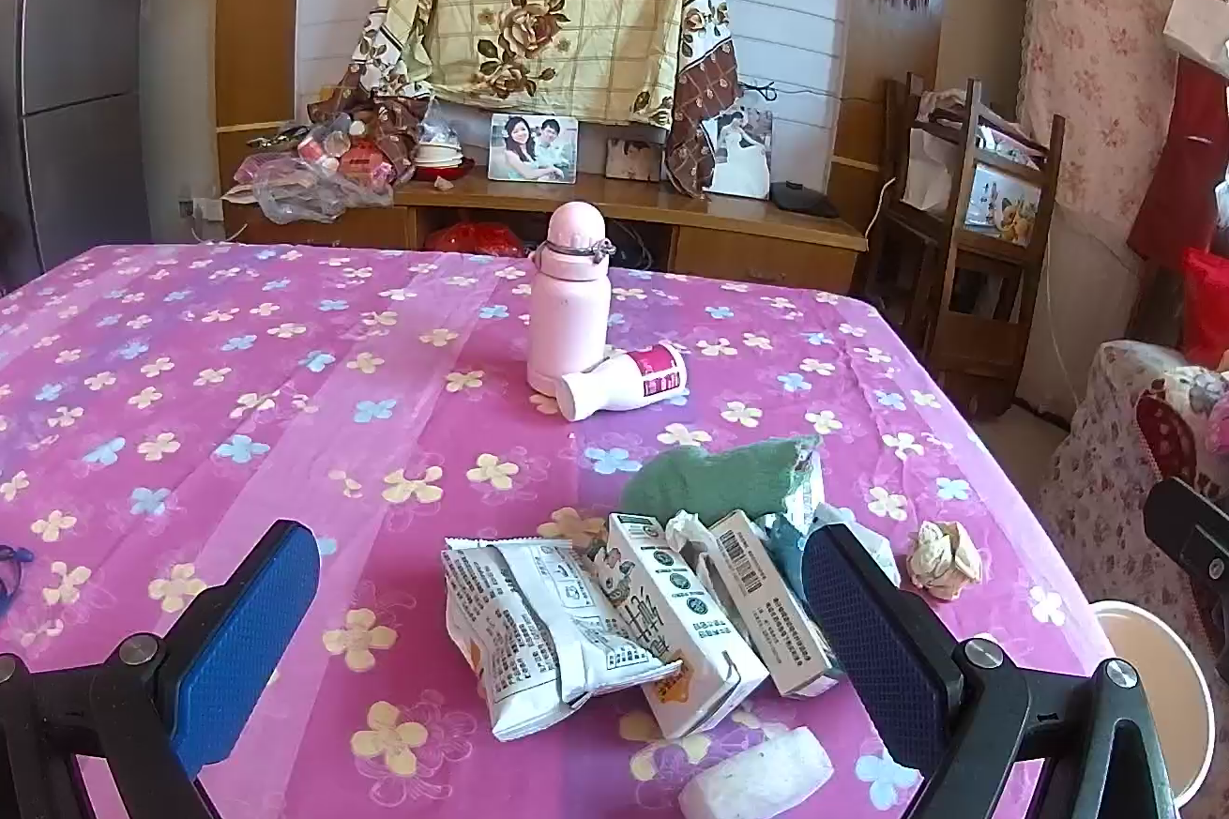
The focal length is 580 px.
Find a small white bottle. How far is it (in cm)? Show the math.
Position in the image: (654, 374)
Edge pixels: (556, 397), (686, 366)
Size in the image = √((686 - 556)² + (397 - 366)²) = 134 px
Actual size ≈ 11.5 cm
Distance from the camera = focal length × actual size / size in the image = 580 × 11.5 / 134 = 49.8 cm
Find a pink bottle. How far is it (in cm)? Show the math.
Position in the image: (570, 285)
Edge pixels: (565, 373), (575, 201)
Size in the image = √((575 - 565)² + (373 - 201)²) = 172 px
Actual size ≈ 14.4 cm
Distance from the camera = focal length × actual size / size in the image = 580 × 14.4 / 172 = 48.6 cm
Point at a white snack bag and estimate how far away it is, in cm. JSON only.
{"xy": [529, 620], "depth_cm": 23.6}
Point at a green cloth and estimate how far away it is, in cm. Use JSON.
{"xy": [758, 477], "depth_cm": 29.5}
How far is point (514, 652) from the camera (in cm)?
22.1
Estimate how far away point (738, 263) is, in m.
1.469
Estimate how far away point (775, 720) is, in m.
0.244
